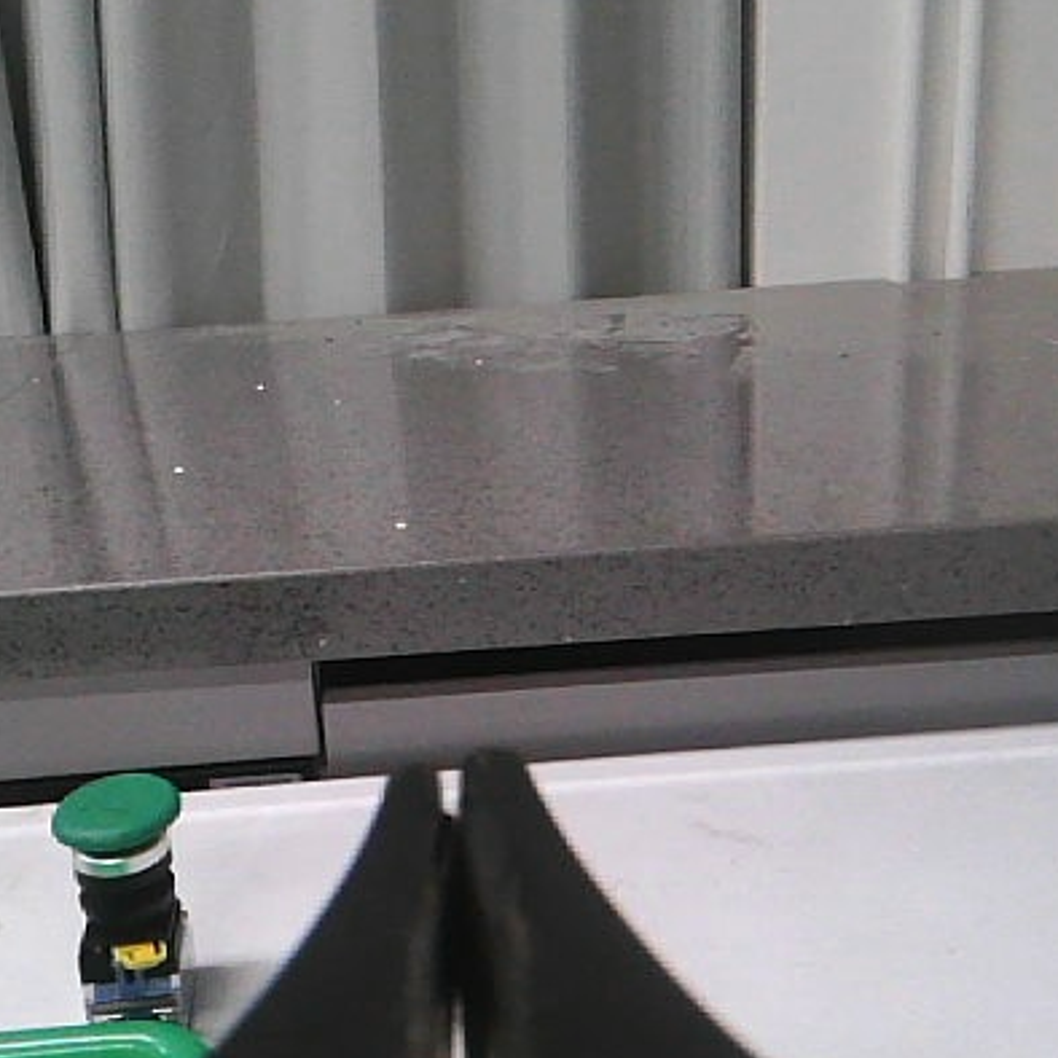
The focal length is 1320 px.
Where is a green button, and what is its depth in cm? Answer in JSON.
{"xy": [119, 812], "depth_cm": 40.0}
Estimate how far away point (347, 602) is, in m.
0.530
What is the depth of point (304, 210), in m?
1.125
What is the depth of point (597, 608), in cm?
53.5
